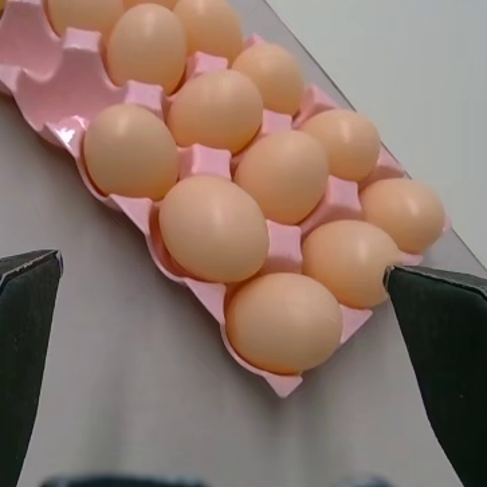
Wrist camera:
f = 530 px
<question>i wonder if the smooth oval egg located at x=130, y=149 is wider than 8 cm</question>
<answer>nope</answer>
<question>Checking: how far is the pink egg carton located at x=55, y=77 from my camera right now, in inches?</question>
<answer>Around 9.8 in.</answer>
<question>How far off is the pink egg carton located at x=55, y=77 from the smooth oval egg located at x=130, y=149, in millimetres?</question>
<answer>Straight line: 69 mm.</answer>
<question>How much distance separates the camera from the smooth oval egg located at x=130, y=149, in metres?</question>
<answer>It's 0.210 m away.</answer>
